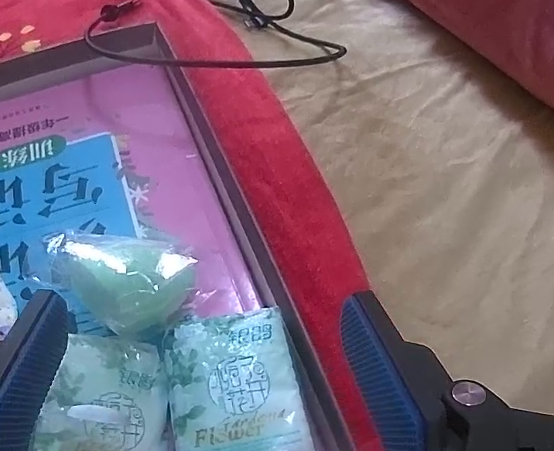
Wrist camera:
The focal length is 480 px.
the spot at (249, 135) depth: 0.275 m
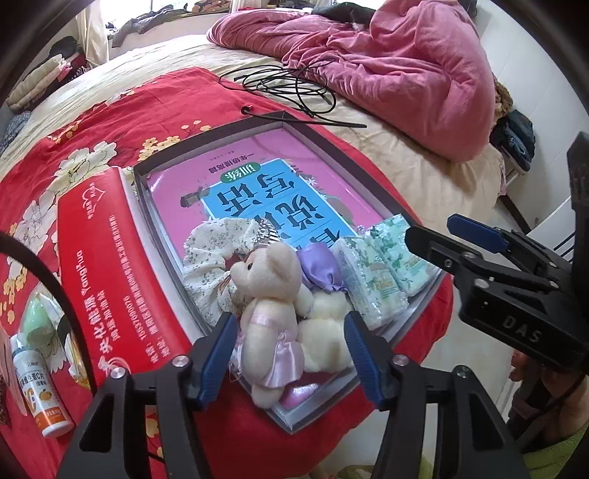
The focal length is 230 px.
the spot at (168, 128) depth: 0.284 m
